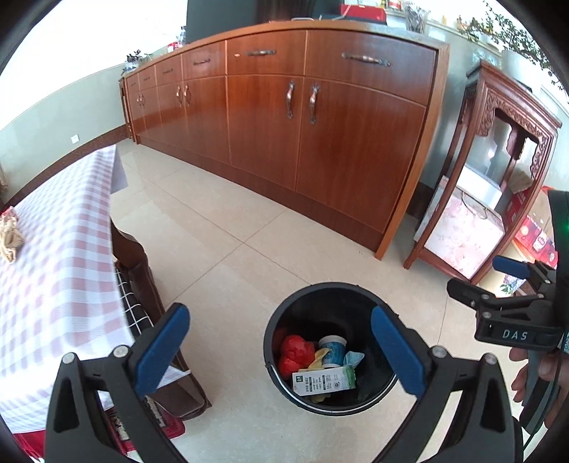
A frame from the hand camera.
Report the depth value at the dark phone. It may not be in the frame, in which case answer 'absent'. absent
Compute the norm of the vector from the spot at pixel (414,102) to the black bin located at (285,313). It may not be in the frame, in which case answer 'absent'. ~60.0 cm
